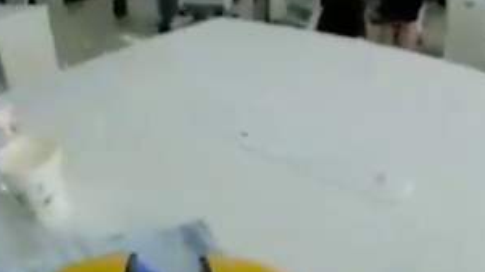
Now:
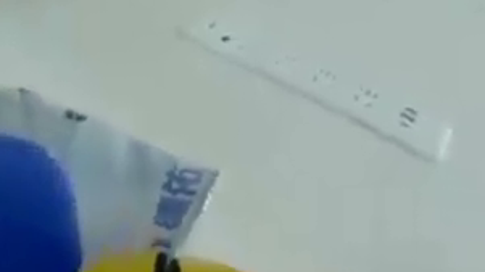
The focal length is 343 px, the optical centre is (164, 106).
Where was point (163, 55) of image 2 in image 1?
[200, 148]
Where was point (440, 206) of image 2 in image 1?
[409, 232]
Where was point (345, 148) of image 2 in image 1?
[341, 204]
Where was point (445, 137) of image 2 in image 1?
[409, 189]
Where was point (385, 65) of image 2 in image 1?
[363, 144]
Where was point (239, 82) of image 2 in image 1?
[262, 166]
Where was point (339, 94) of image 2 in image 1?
[332, 169]
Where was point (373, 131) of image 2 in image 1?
[358, 191]
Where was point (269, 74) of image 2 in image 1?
[282, 159]
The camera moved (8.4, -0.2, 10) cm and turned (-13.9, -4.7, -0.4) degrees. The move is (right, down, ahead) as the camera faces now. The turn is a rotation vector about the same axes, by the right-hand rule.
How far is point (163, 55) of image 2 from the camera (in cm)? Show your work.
In image 1: (200, 148)
Lens distortion: small
Without the rotation = (200, 148) rotated by (13.9, 4.7, 0.4) degrees = (229, 65)
Shift in x = 229 - 163 = 66 px
Pixels from centre = 229 - 164 = 65 px
Depth = (focal length × move right - pixels from centre × move ahead) / shift = (343 × 8.4 - 65 × 10) / 66 = (2881.2 - 650) / 66 = 2231.2 / 66 = 33.8 cm
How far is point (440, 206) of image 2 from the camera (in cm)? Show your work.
In image 1: (409, 232)
Lens distortion: too large to triangulate
Depth by eye ≈ 16.2 cm
